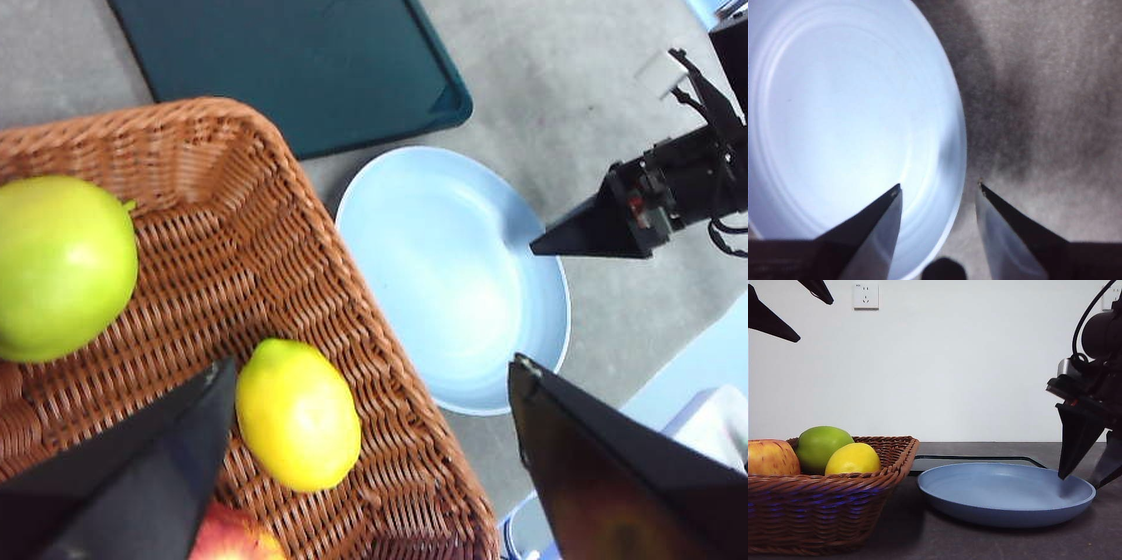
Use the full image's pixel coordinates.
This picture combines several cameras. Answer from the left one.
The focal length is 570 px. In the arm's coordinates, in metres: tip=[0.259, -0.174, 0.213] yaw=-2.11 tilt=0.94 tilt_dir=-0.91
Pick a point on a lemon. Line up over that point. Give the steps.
Lemon: pixel (296, 413)
Where the gripper would land: (197, 483)
Offset right in the picture ≈ 0.027 m
Offset up in the picture ≈ 0.023 m
Picture right, in the arm's axes = (cos(yaw), sin(yaw)) = (cos(-2.11), sin(-2.11)) = (-0.513, -0.858)
Picture up, in the arm's axes = (-sin(yaw), cos(yaw)) = (0.858, -0.513)
Move = offset right × picture right + offset up × picture up = 0.027 × (-0.513, -0.858) + 0.023 × (0.858, -0.513) = (0.006, -0.035) m
Target = tip + move = (0.259, -0.174) + (0.006, -0.035) = (0.265, -0.209) m
Length of the move = √(0.006² + (-0.035)²) = 0.036 m
Already lined up (within 0.02 m)? 0.036 ≥ 0.02, so no
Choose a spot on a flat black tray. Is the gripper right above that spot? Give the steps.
Flat black tray: pixel (291, 52)
Where the gripper would land: (197, 483)
Offset right in the picture ≈ 0.024 m
Offset up in the picture ≈ 0.311 m
Picture right, in the arm's axes = (cos(yaw), sin(yaw)) = (cos(-2.11), sin(-2.11)) = (-0.513, -0.858)
Picture up, in the arm's axes = (-sin(yaw), cos(yaw)) = (0.858, -0.513)
Move = offset right × picture right + offset up × picture up = 0.024 × (-0.513, -0.858) + 0.311 × (0.858, -0.513) = (0.255, -0.180) m
Target = tip + move = (0.259, -0.174) + (0.255, -0.180) = (0.514, -0.354) m
Length of the move = √(0.255² + (-0.180)²) = 0.312 m
Lined up (within 0.02 m)? 0.312 ≥ 0.02, so no
